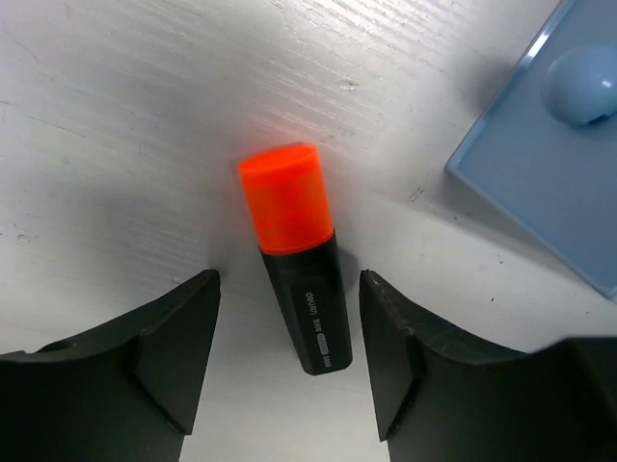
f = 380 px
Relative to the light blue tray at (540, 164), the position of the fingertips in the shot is lower.
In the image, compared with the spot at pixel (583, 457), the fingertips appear higher.
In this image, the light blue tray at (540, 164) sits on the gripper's right.
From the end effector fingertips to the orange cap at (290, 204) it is 4.0 centimeters.
